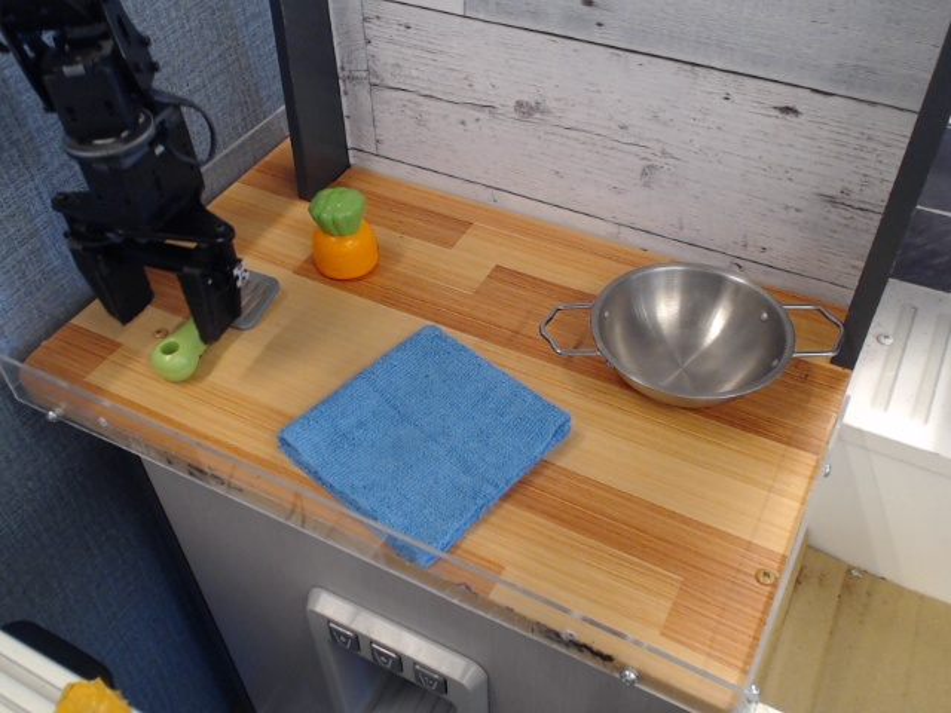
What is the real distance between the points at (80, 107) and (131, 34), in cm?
3.8
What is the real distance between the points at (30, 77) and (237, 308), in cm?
14.2
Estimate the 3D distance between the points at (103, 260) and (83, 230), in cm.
1.7
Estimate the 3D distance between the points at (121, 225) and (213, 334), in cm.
6.7
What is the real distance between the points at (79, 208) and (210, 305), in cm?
8.1
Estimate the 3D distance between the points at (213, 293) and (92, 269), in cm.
6.9
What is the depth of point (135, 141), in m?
0.393
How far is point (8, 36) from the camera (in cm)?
35.9
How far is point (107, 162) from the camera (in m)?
0.398
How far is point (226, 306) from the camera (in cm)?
45.9
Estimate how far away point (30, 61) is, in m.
0.375
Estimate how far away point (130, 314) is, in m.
0.479
